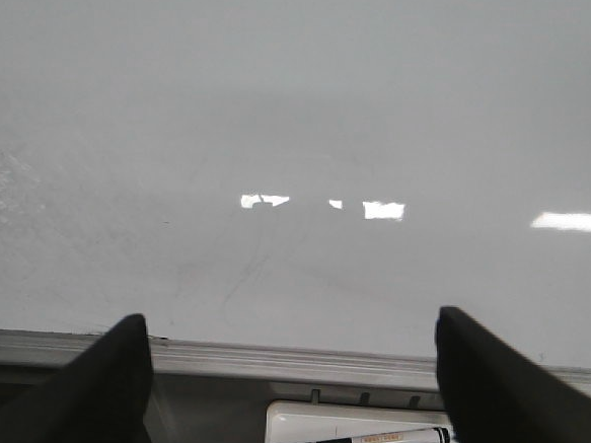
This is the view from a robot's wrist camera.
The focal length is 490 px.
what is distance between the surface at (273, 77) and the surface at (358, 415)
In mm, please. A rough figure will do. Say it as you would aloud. two hundred eighty-seven millimetres
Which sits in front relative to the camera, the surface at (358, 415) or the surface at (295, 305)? the surface at (295, 305)
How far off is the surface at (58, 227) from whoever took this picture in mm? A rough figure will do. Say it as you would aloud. two hundred eighty-seven millimetres
